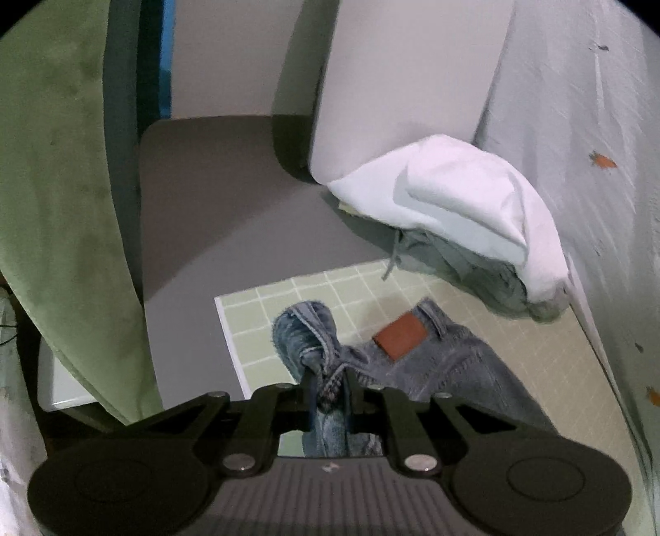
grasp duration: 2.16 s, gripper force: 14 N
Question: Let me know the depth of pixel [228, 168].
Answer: 0.495 m.

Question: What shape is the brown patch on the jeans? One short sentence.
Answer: It's roughly rectangular.

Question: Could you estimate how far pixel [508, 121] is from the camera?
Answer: 0.507 m.

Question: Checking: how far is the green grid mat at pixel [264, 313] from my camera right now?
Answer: 0.353 m.

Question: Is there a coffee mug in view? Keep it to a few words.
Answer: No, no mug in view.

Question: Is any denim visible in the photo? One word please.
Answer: Yes

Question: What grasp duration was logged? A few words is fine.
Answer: 2.16 s

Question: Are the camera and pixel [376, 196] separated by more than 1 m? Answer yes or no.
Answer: No.

